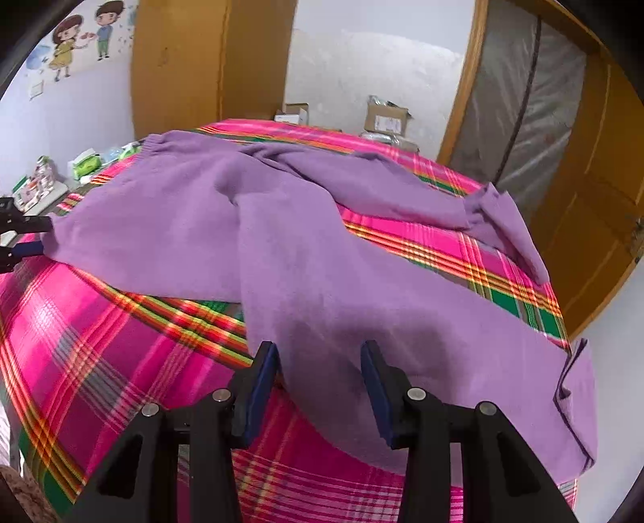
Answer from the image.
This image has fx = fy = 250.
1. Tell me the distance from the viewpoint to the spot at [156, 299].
152 mm
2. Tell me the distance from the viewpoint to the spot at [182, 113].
863 mm
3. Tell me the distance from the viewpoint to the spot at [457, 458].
91 mm
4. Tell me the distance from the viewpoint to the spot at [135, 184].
186 mm
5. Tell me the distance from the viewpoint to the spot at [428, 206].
259 mm
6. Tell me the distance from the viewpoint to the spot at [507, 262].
247 mm
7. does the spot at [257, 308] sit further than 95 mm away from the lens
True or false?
True
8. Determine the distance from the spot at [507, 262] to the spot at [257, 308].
298 mm
